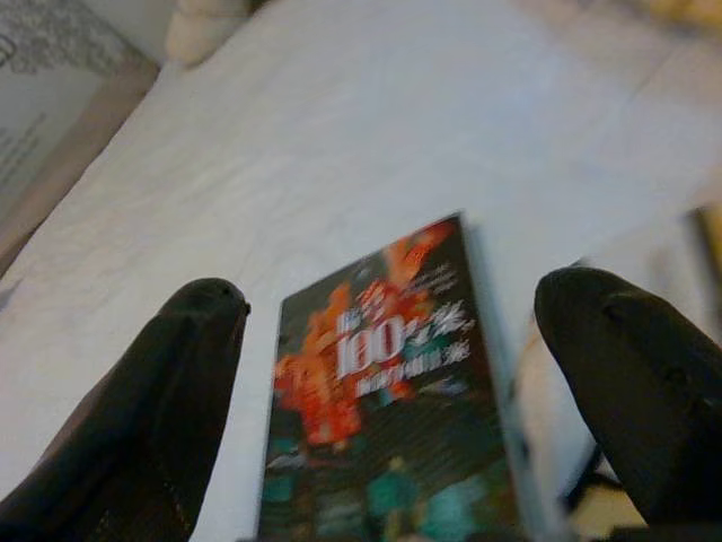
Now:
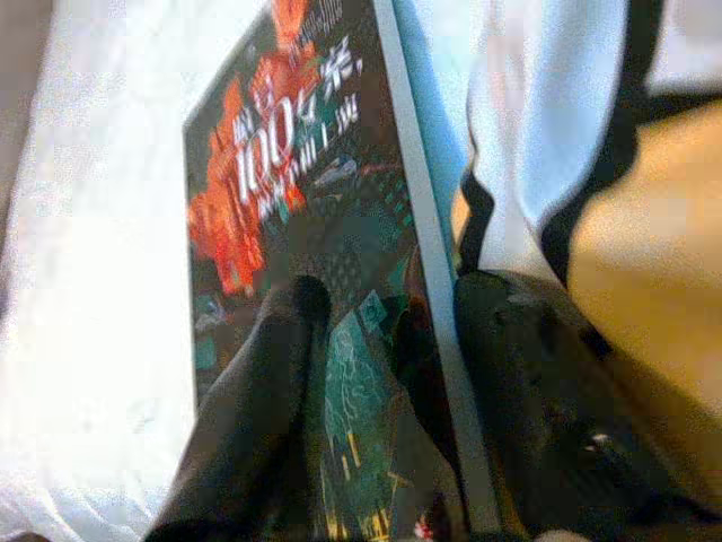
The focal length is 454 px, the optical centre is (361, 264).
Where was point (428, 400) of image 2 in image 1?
out of view
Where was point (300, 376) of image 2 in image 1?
on the gripper
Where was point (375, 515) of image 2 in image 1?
out of view
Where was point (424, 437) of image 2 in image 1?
out of view
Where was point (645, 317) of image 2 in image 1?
out of view
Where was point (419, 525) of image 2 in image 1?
out of view
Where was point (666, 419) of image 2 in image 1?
out of view
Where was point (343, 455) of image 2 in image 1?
out of view
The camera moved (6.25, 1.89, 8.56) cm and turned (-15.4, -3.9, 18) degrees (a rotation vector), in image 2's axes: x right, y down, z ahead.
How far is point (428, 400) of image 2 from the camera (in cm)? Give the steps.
In image 1: out of view, so can't triangulate
Depth by eye ≈ 10.2 cm
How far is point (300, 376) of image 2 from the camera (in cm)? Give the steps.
In image 1: it moves with the camera, so can't triangulate
Depth by eye ≈ 6.8 cm
